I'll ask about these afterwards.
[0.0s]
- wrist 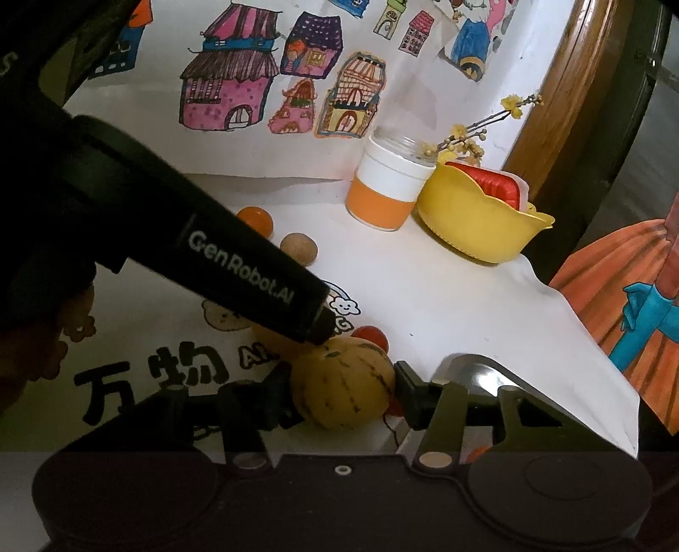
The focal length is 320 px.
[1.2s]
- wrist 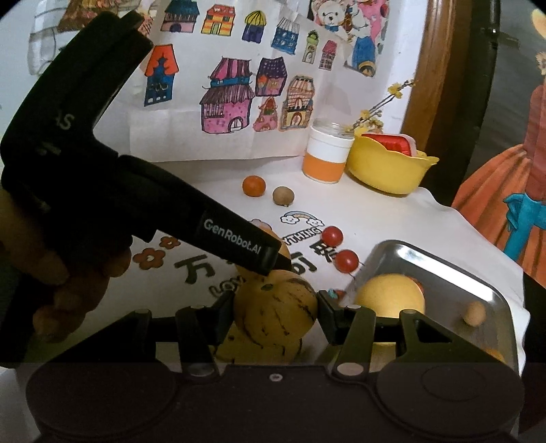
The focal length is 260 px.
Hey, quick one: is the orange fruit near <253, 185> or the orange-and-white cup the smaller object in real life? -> the orange fruit
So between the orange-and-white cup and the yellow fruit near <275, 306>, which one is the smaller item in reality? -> the yellow fruit
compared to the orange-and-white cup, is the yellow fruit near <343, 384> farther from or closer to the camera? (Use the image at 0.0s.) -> closer
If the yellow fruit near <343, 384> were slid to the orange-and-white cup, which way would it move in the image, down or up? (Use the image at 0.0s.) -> up
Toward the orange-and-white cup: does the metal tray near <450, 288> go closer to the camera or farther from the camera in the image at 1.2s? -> farther
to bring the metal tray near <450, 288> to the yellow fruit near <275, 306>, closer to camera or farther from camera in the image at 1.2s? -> closer
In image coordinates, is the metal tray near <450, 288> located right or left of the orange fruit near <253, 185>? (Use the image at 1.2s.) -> right
